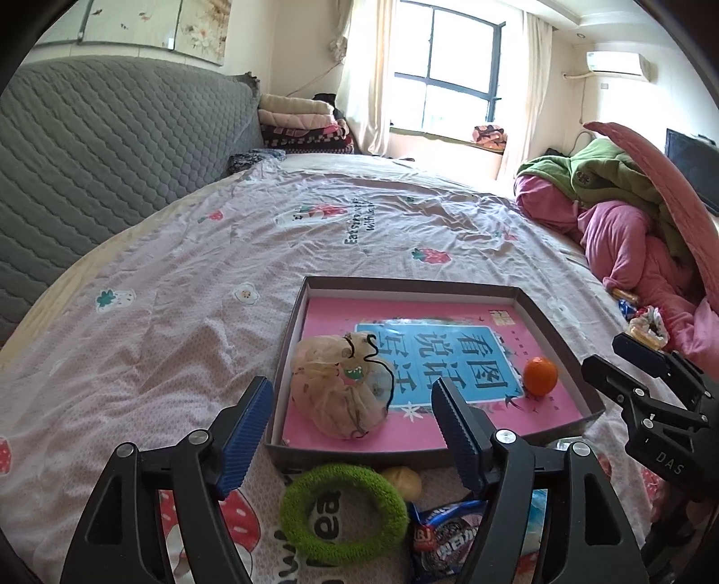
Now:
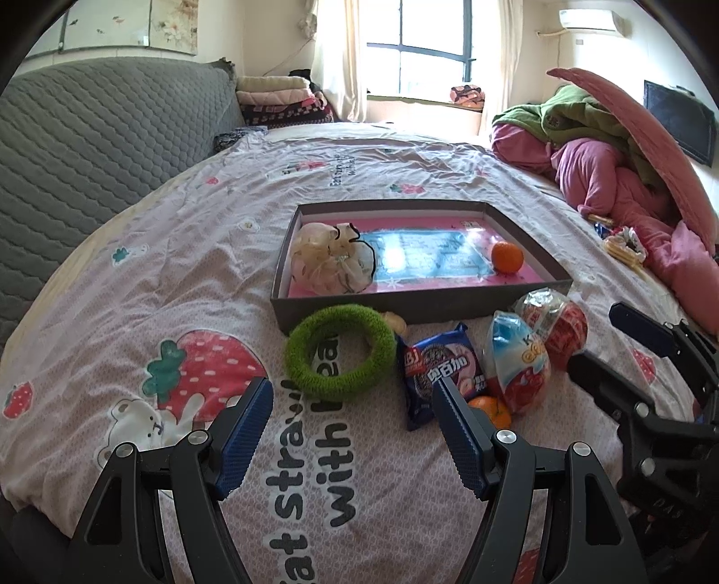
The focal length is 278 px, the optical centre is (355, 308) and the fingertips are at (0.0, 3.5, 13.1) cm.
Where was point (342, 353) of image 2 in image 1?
[344, 507]
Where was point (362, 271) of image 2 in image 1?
[376, 404]
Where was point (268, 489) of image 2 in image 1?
out of view
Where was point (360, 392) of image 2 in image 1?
[361, 561]
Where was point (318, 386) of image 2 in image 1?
[316, 554]
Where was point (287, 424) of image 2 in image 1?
[281, 578]
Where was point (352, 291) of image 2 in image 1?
[362, 438]
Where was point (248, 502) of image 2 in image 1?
out of view
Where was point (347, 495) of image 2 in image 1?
out of view
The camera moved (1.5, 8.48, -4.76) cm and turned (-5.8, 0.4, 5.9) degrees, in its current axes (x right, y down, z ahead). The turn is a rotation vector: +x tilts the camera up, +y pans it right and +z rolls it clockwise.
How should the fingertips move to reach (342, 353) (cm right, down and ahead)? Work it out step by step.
Match in image 1: (344, 507)
Lens distortion: too large to triangulate
Estimated depth ~ 21.6 cm
Right of the camera = (x - centre x) * depth / focal length = (342 - 355) * 21.6 / 278 = -1.0 cm
Down from the camera = (y - centre y) * depth / focal length = (353 - 308) * 21.6 / 278 = 3.5 cm
Offset = (right, down, depth) - fingertips = (-1.0, 3.5, 21.6) - (0.0, 3.5, 13.1) = (-1.0, 0.0, 8.5) cm
Is that point where the fingertips would close? no
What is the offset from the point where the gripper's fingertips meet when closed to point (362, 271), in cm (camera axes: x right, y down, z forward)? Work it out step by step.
Match in image 1: (376, 404)
Lens distortion: small
Without the rotation = (376, 404) rotated by (5.8, -0.4, -5.9) degrees = (382, 371)
Shift in y = 371 - 271 = 100 px
Pixels from centre = 371 - 308 = 63 px
Depth = (focal length * move down - pixels from centre * move ahead) / shift = (278 * 8.48 - 63 * (-4.76)) / 100 = (2357.44 - (-299.88)) / 100 = 2657.32 / 100 = 26.6 cm
Right of the camera = (x - centre x) * depth / focal length = (362 - 355) * 26.6 / 278 = 0.7 cm
Down from the camera = (y - centre y) * depth / focal length = (271 - 308) * 26.6 / 278 = -3.5 cm
Offset = (right, down, depth) - fingertips = (0.7, -3.5, 26.6) - (0.0, 3.5, 13.1) = (0.7, -7.0, 13.5) cm
Is that point where the fingertips would close? no
